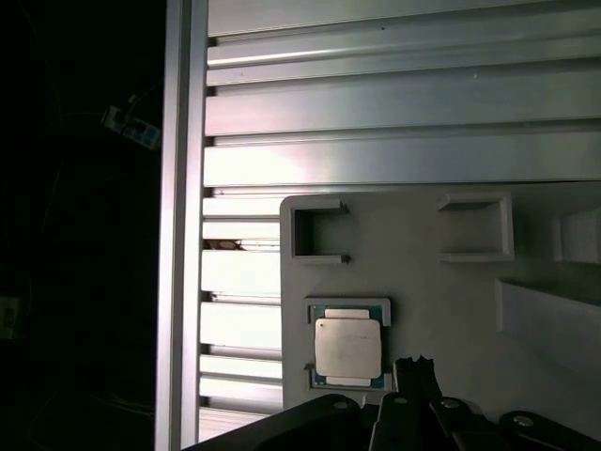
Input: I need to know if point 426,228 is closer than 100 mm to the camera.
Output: nope
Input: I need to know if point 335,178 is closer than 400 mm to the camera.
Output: yep
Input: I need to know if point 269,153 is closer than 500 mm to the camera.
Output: yep
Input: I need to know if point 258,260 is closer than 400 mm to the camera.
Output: yep
